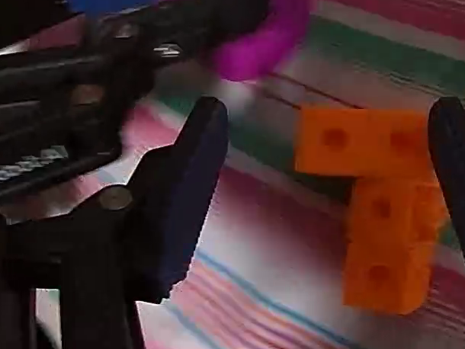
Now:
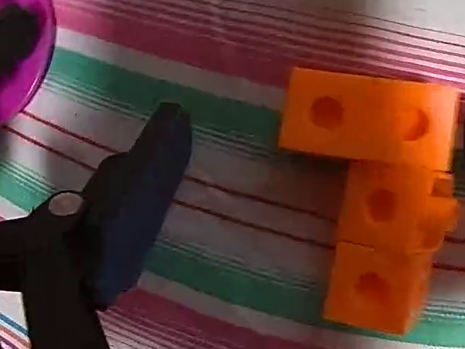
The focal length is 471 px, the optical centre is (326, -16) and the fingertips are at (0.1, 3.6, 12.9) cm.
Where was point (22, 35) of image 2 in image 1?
out of view
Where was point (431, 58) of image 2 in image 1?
out of view
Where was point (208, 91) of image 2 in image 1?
[459, 60]
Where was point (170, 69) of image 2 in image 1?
[423, 38]
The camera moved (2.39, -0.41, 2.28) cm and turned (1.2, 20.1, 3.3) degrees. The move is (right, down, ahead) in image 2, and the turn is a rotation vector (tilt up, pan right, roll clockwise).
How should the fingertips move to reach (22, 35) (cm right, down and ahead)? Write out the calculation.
Same point in image 1: out of view, so can't triangulate
Depth ≈ 12.1 cm
Right of the camera ≈ -9.3 cm
Down from the camera ≈ 1.6 cm
From the fingertips = (right, down, depth) − fingertips = (-9.3, 1.6, 12.1) − (0.1, 3.6, 12.9) = (-9.4, -2.0, -0.8) cm
Between the fingers? no
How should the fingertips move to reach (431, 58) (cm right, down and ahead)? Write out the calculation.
Same point in image 1: out of view, so can't triangulate
Depth ≈ 12.4 cm
Right of the camera = (x − centre x) × depth / focal length = (431 − 326) × 12.4 / 471 = 2.8 cm
Down from the camera = (y − centre y) × depth / focal length = (58 − (-16)) × 12.4 / 471 = 1.9 cm
From the fingertips = (right, down, depth) − fingertips = (2.8, 1.9, 12.4) − (0.1, 3.6, 12.9) = (2.7, -1.7, -0.5) cm
Between the fingers? maybe
